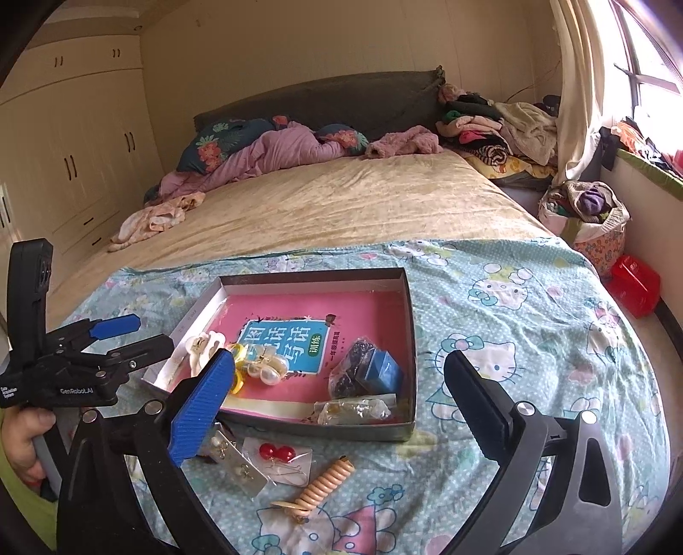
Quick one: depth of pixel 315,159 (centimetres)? 139
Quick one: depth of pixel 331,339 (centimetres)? 31
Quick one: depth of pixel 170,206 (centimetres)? 103
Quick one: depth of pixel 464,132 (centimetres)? 125
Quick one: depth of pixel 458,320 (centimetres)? 30
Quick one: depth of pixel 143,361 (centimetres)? 14
